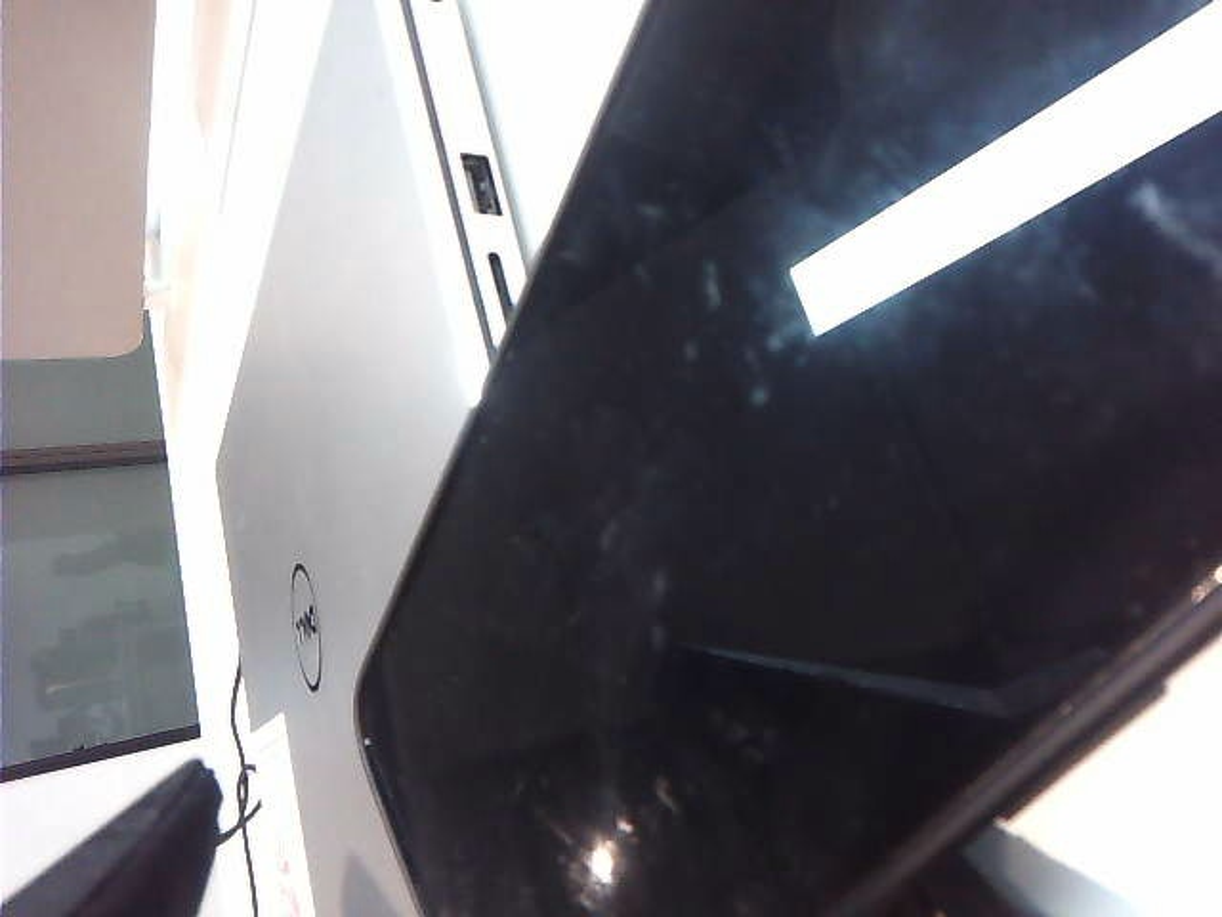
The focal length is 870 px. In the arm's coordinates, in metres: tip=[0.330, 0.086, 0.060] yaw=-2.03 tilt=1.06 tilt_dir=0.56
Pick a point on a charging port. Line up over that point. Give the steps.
Charging port: pixel (478, 167)
Spot straight below the gripper: (688, 754)
Error right in the image ≈ -0.077 m
Error up in the image ≈ 0.087 m
Image right, in the arm's axes = (cos(yaw), sin(yaw)) = (cos(-2.03), sin(-2.03)) = (-0.443, -0.896)
Image up, in the arm's axes = (-sin(yaw), cos(yaw)) = (0.896, -0.443)
Move = error right × image right + error up × image up = -0.077 × (-0.443, -0.896) + 0.087 × (0.896, -0.443) = (0.112, 0.030) m
Goal = tip + move = (0.330, 0.086) + (0.112, 0.030) = (0.442, 0.116) m
Distance to move = √(0.112² + 0.030²) = 0.116 m
Lined up to begin with (within 0.02 m)? 0.116 ≥ 0.02, so no
